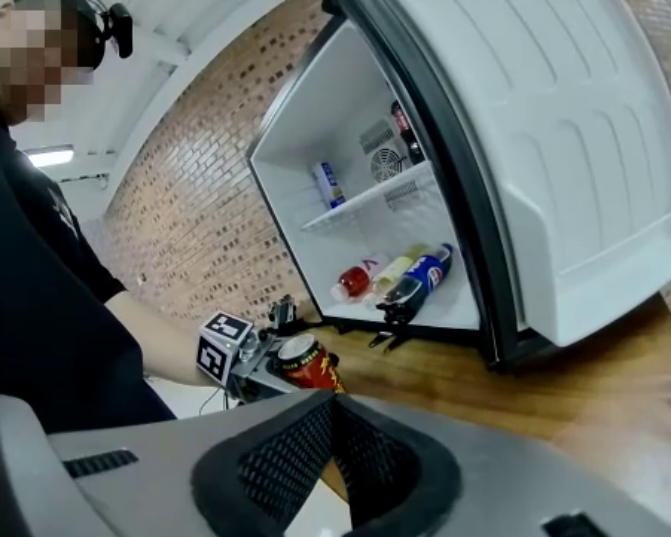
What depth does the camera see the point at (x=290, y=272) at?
5.0 ft.
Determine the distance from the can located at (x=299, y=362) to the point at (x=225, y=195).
5.0 ft.
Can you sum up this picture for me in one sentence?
A person in dark clothing stands beside an open small fridge with bottles and a can inside, while a gripper device with black-and-white markers is next to a red and black can.
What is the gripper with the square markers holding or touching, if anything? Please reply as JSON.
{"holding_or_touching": "red and black can"}
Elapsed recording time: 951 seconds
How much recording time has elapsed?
951 seconds
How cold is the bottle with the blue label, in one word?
Unknown
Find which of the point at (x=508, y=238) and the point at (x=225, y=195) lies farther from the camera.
The point at (x=225, y=195).
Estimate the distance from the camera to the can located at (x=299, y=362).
0.9 ft.
